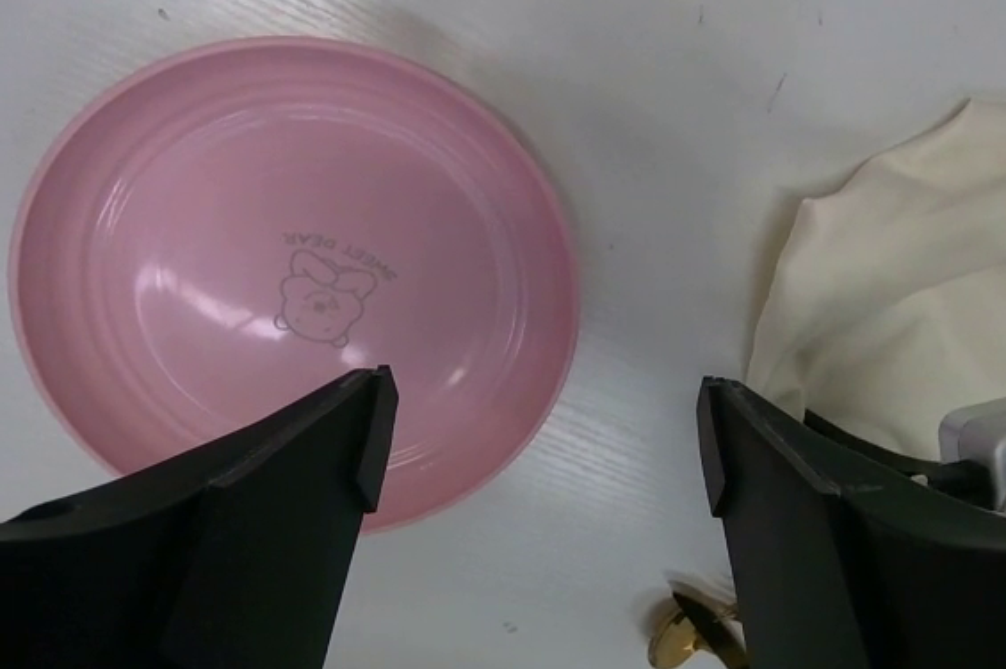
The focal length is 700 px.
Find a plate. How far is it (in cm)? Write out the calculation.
Position in the image: (267, 217)
Edge pixels: (22, 209), (573, 336)
Span in pixels = sqrt((573 - 22)**2 + (336 - 209)**2) = 565 px
Physical span ~ 19.9 cm
Distance = focal length * physical span / span in pixels = 700 * 19.9 / 565 = 24.7 cm
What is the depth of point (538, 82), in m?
0.269
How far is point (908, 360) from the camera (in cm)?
35.2
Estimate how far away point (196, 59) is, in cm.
22.2
